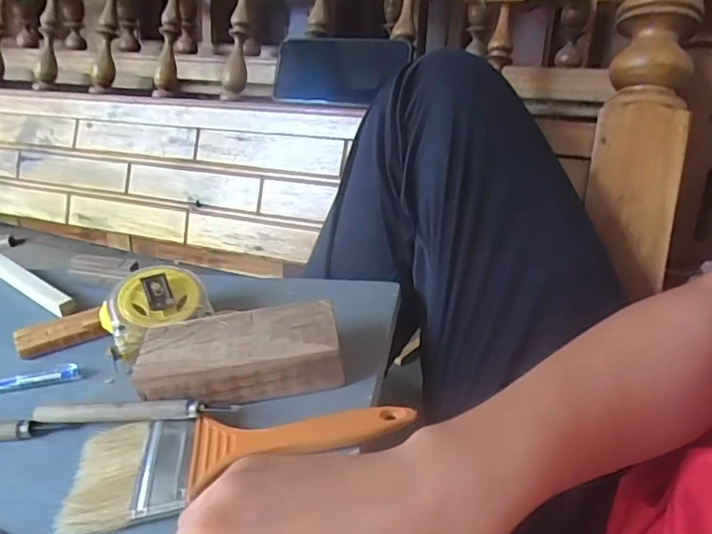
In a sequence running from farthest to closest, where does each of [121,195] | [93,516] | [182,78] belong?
[182,78]
[121,195]
[93,516]

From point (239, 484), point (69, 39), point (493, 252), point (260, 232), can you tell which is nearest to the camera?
point (239, 484)

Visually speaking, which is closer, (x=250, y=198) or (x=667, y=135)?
(x=667, y=135)

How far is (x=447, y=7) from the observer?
81.5 centimetres

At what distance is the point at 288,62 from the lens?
0.742m

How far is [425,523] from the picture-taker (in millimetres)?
214

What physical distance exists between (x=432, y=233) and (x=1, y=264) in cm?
40.7

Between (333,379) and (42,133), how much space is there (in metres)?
0.718

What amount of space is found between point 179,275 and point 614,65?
46.3 cm

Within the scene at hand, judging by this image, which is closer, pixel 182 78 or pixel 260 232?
pixel 260 232

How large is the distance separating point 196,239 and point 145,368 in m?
0.383

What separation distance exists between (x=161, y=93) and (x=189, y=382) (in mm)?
559

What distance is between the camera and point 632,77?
54.3 centimetres

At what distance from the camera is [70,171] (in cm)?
82.8

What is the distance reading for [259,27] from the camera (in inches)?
36.09

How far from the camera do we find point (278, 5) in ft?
2.674

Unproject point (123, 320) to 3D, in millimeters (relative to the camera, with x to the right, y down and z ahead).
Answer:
(-164, 38, 409)

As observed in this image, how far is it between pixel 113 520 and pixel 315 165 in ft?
1.457

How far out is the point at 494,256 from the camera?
430mm

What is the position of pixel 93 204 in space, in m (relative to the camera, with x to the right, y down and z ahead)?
(-0.362, -0.087, 0.805)

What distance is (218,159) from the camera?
714mm

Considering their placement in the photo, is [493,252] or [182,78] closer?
[493,252]

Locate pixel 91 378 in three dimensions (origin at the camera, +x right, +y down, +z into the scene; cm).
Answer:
(-18.3, 7.7, 40.4)
